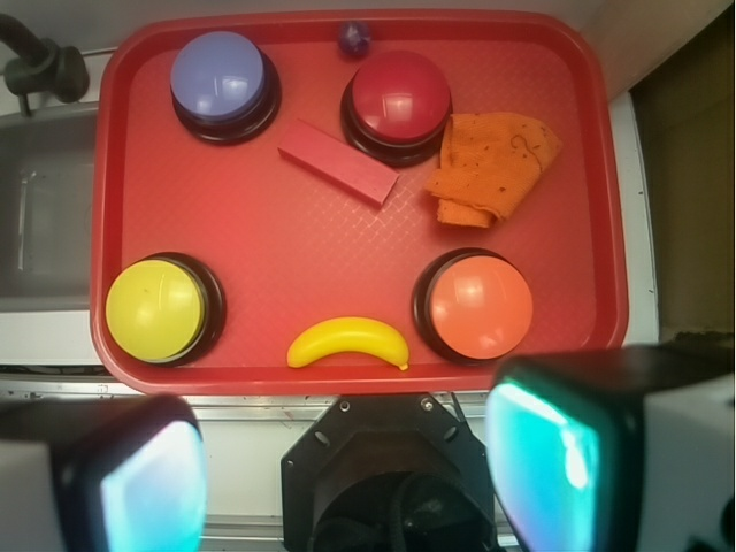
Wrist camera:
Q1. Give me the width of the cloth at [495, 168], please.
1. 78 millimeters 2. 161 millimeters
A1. 1. 78 millimeters

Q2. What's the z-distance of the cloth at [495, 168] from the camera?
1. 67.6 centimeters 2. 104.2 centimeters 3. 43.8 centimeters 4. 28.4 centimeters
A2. 4. 28.4 centimeters

